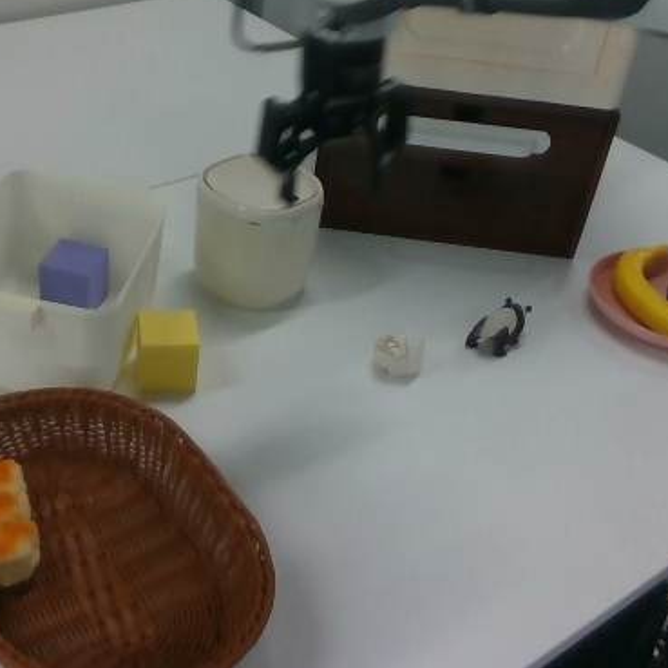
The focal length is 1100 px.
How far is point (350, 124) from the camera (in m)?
0.998
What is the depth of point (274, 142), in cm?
97.0
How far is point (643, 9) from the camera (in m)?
0.667
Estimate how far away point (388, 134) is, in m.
1.035
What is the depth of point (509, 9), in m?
0.706
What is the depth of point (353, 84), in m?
0.945
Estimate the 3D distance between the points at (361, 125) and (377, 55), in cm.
8.4
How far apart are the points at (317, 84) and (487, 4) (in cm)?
25.8
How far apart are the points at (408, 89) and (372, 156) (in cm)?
7.6
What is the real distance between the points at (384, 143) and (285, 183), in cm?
10.3
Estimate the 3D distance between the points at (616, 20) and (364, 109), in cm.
32.9
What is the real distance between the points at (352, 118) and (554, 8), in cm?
32.3
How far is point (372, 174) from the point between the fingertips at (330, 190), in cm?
4.5
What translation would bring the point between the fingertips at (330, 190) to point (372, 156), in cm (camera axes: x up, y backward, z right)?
3.3, -0.2, 4.0
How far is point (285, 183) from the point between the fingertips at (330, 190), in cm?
5.9
